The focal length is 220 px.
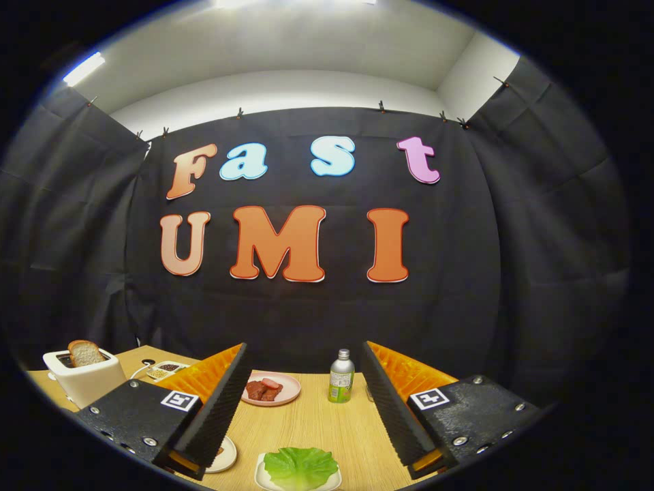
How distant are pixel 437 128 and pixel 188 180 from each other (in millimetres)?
1430

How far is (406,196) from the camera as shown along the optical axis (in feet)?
2.90

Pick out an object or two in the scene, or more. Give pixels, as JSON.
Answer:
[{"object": "pale wooden table", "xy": [309, 423]}, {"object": "ruffled green lettuce leaf", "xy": [301, 466]}, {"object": "browned bread slice", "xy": [84, 352]}, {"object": "white tray", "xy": [261, 476]}, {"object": "white toaster", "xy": [84, 383]}]

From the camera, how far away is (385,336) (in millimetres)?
748

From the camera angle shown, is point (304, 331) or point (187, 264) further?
point (187, 264)

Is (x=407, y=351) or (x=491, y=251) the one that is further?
(x=491, y=251)

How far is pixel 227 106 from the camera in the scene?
4.655 ft

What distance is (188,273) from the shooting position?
82.7cm

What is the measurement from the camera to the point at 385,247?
0.82 metres

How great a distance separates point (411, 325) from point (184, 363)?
0.87m

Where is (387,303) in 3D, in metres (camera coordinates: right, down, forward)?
(0.227, 0.239, 0.777)

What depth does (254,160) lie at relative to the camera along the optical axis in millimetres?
943

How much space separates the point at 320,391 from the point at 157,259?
96.6 centimetres

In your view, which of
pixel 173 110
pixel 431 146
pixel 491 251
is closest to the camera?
pixel 491 251

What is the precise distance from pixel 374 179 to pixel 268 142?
556 mm

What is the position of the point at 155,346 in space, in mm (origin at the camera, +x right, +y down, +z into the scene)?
(-869, 589, 781)

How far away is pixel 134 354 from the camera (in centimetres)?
50.7

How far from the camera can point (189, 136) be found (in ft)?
3.41
